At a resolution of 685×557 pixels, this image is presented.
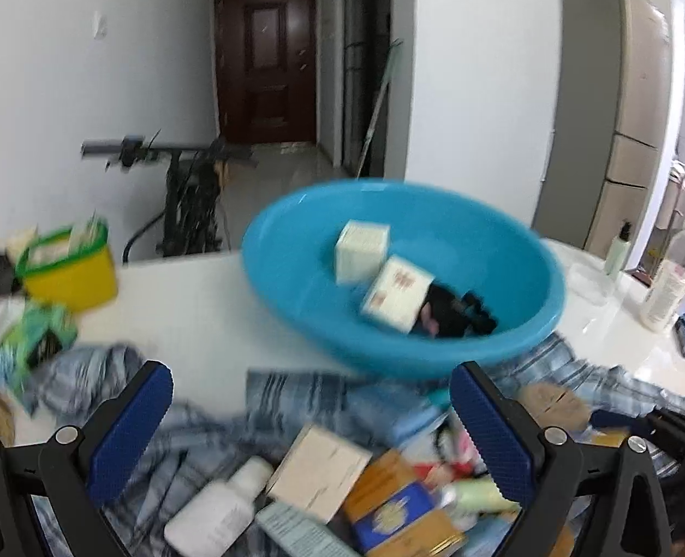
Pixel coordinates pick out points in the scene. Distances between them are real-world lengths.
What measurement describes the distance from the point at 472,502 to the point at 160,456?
224 mm

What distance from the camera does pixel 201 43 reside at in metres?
2.41

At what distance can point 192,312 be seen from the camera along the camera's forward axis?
37.4 centimetres

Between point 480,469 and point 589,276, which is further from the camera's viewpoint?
point 589,276

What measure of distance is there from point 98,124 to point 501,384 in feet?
4.34

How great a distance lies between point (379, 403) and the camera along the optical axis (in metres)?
0.24

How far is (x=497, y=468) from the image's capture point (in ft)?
0.25

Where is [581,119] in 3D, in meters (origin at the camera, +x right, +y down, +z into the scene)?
(1.308, -0.817, 1.305)

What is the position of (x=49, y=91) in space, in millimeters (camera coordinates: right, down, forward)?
(-775, -503, 529)

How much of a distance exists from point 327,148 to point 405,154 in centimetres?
225.1

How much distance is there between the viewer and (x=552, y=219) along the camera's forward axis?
171.1 cm

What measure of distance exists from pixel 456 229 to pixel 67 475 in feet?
1.60

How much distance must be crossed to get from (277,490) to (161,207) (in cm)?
179.9

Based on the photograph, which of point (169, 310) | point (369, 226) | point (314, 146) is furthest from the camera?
point (314, 146)

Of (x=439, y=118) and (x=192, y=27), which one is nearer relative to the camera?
(x=439, y=118)

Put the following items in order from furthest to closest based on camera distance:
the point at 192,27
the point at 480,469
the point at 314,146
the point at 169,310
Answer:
the point at 314,146
the point at 192,27
the point at 169,310
the point at 480,469

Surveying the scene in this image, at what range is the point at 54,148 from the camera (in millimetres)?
609

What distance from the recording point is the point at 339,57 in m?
2.68

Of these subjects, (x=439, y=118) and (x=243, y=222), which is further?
(x=243, y=222)

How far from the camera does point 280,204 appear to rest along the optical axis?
399 mm

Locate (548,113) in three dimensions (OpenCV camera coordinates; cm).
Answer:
(121.1, -91.5, 148.5)

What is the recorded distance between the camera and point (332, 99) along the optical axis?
305.1cm

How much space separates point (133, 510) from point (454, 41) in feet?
5.83
